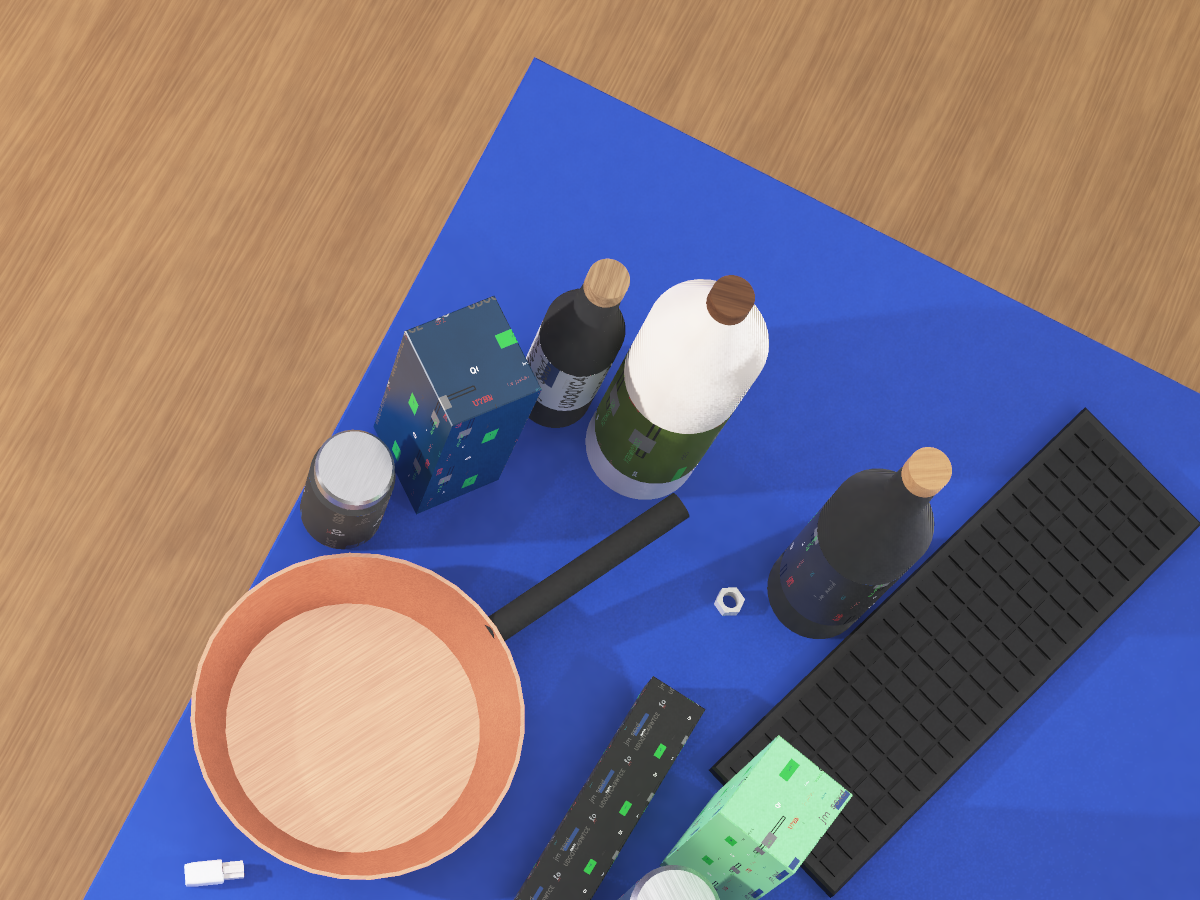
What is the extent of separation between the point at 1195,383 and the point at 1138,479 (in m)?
0.880

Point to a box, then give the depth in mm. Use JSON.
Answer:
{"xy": [761, 823], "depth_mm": 1862}

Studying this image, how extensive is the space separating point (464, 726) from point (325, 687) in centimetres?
10.6

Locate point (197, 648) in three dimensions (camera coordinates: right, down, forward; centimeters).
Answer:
(-39.7, 19.6, 274.2)

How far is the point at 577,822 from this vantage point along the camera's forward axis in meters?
2.004

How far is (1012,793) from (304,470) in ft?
3.179

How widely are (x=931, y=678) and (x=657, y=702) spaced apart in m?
0.220

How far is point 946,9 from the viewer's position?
3.136 meters

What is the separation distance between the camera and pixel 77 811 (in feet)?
8.758

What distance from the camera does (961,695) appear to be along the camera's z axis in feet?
6.924

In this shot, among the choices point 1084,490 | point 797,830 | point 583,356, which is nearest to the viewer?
point 797,830

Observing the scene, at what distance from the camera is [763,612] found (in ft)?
6.958

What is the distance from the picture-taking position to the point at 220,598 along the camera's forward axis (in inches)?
108.77

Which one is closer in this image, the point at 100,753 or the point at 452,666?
the point at 452,666

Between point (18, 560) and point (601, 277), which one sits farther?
point (18, 560)

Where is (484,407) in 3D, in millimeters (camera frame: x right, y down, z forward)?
(-80, -29, 1915)

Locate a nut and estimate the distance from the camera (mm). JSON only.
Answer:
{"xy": [733, 594], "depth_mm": 2114}

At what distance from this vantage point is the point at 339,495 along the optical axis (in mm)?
1974

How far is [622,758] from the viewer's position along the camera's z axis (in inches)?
79.73
